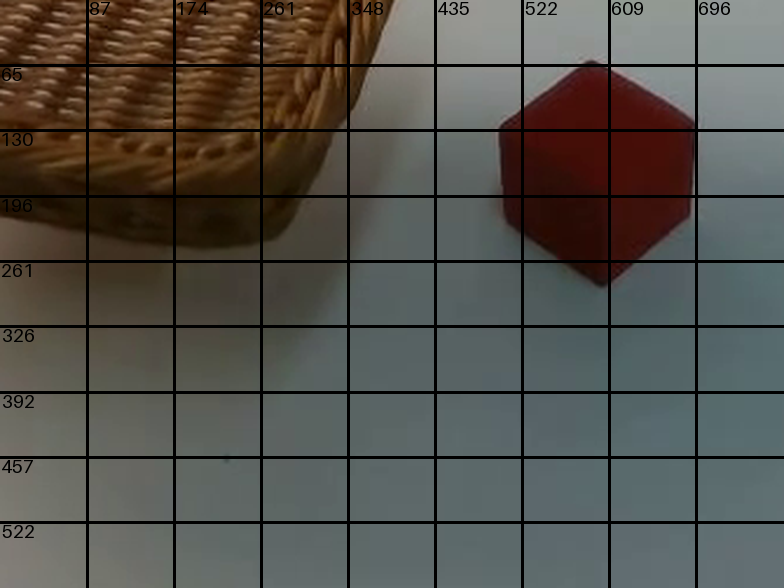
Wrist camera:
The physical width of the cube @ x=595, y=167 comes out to 7.3 centimetres.
